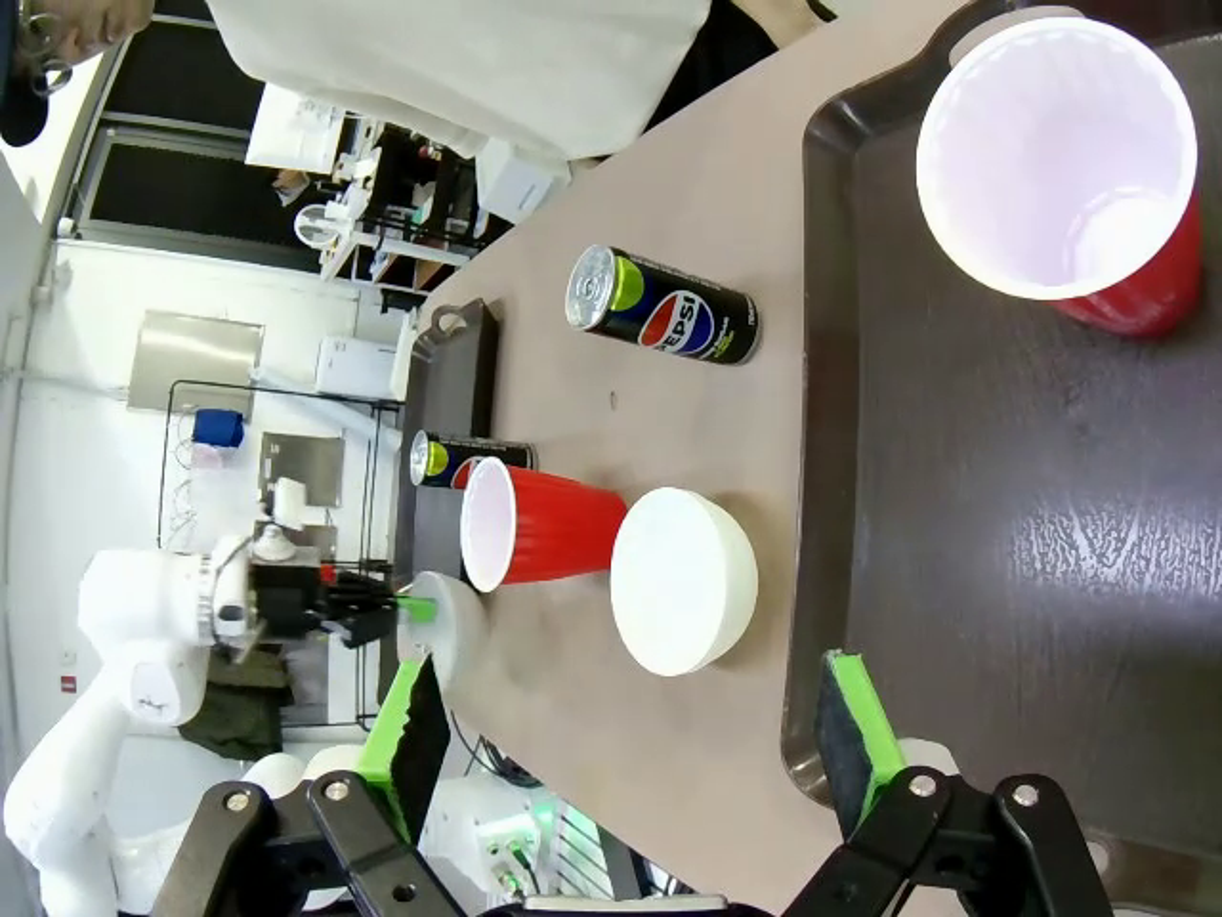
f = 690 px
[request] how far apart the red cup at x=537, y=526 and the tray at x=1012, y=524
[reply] 30.2cm
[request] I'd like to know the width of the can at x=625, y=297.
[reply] 4.8cm
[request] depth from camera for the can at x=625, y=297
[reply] 36.6cm
